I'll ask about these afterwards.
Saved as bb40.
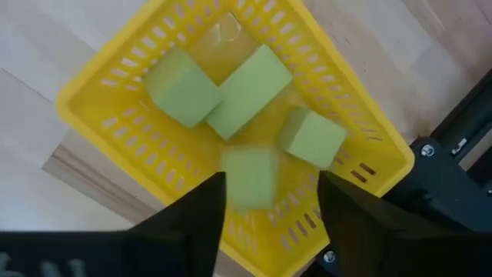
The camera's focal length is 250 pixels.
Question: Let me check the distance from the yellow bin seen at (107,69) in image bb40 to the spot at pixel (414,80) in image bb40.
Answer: 216 millimetres

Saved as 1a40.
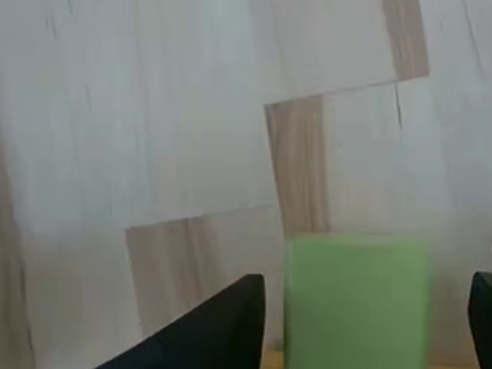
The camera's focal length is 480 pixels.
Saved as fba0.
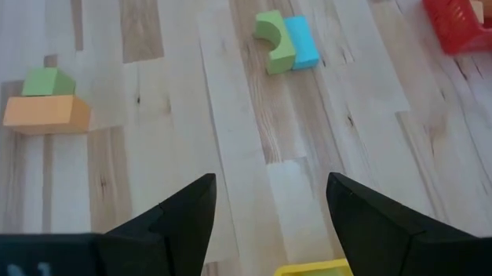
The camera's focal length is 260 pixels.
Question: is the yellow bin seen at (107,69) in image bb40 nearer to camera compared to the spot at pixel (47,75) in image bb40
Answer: yep

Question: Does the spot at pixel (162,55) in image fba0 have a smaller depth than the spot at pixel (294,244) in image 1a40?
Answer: nope

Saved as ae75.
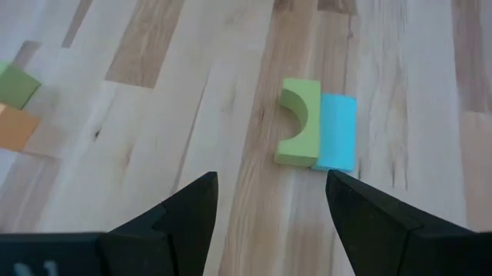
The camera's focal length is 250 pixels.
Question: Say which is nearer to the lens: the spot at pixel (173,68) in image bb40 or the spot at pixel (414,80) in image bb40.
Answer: the spot at pixel (173,68) in image bb40

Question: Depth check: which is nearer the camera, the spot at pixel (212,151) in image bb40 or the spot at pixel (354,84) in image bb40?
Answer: the spot at pixel (354,84) in image bb40

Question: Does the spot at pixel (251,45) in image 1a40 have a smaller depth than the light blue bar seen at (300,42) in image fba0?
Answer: yep

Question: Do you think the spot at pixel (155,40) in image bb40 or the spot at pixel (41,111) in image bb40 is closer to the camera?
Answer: the spot at pixel (155,40) in image bb40

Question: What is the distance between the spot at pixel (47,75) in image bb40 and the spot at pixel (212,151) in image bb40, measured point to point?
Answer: 115 millimetres

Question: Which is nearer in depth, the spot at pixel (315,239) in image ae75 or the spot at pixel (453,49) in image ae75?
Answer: the spot at pixel (315,239) in image ae75

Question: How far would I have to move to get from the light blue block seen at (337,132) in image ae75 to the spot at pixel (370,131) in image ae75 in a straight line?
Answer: 39 millimetres

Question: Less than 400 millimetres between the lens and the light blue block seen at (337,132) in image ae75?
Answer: yep

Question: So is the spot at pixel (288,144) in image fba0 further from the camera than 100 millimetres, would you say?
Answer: yep

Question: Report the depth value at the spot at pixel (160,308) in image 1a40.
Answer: 129 millimetres

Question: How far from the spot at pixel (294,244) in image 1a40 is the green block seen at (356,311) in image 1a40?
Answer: 17 millimetres

